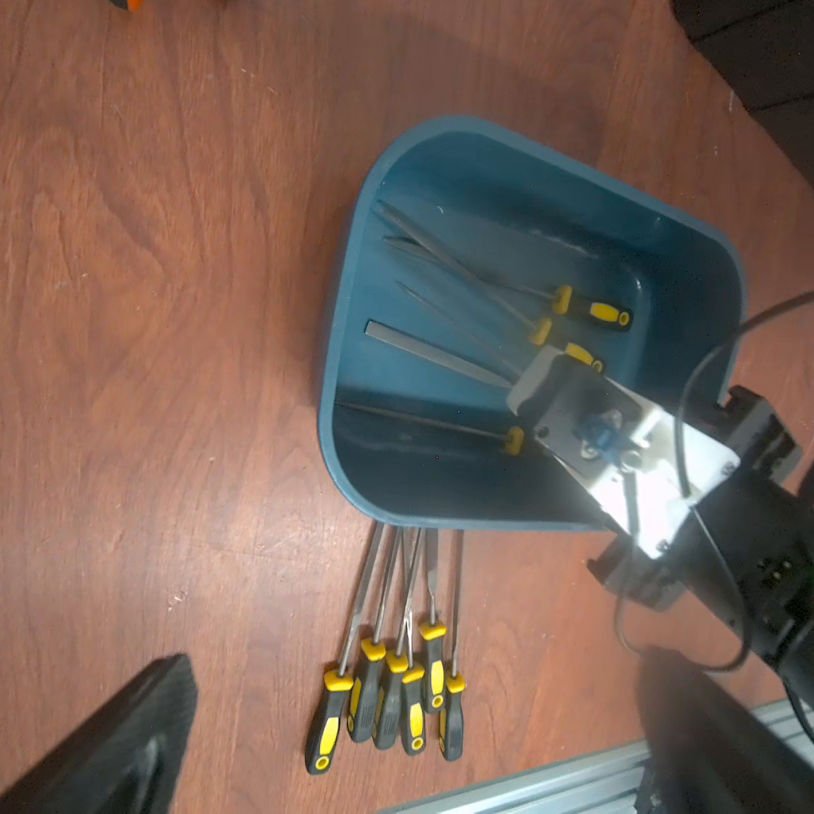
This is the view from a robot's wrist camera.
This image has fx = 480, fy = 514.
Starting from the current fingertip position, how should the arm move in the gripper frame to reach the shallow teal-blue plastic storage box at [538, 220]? My fingers reach the shallow teal-blue plastic storage box once I move 0.069 metres right, 0.044 metres up and 0.235 metres forward.
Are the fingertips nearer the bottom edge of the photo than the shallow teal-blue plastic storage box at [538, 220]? Yes.
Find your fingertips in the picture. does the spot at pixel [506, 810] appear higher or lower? In the picture, the spot at pixel [506, 810] appears lower than the fingertips.
